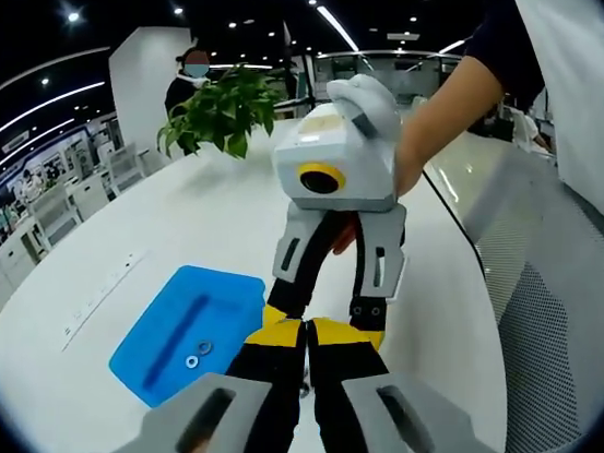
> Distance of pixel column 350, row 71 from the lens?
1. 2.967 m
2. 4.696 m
2
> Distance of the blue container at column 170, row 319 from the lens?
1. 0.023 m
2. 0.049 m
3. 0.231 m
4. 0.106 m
3
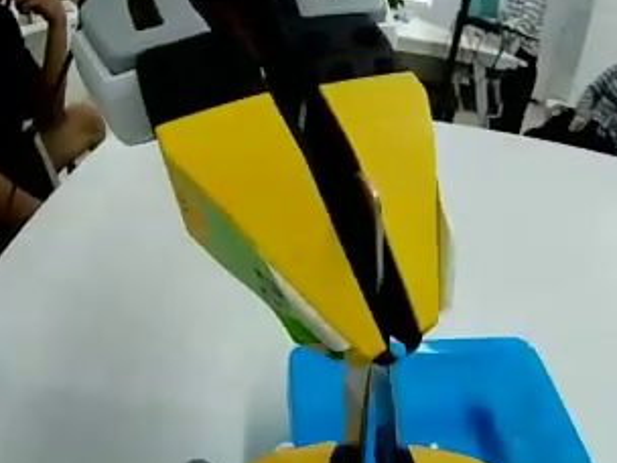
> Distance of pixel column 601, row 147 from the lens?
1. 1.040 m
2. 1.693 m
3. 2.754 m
2
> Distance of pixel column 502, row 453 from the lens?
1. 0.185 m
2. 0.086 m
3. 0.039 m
1
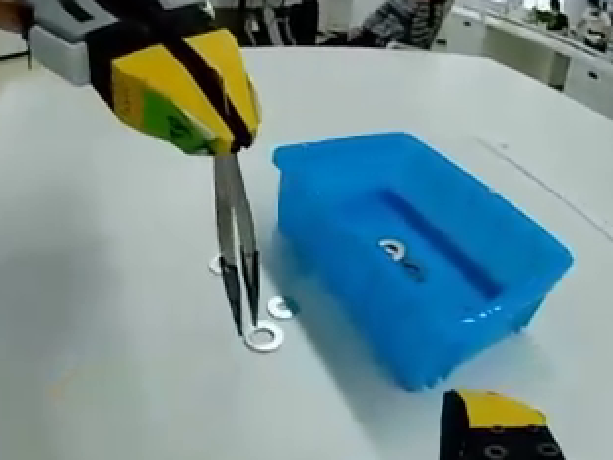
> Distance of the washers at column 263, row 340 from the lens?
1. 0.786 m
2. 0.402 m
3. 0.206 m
3
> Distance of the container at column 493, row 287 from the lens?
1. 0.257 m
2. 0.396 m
1
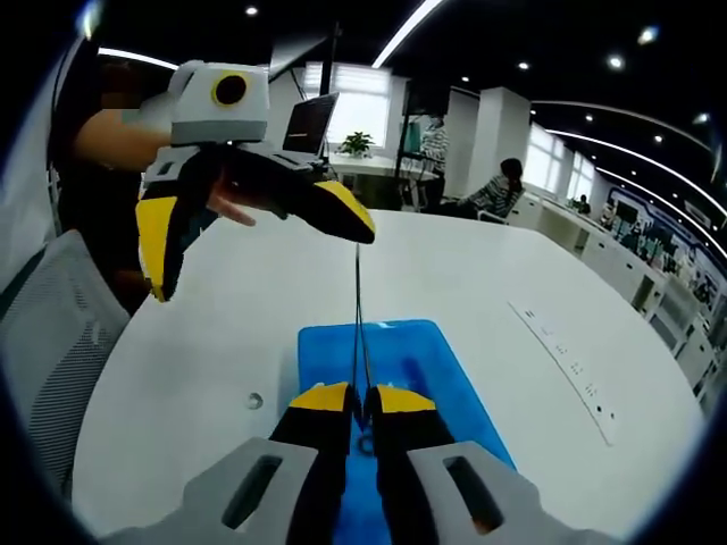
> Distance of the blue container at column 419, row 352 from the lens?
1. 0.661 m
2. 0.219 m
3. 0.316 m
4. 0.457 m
2
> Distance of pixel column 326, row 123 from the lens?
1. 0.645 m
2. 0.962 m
1
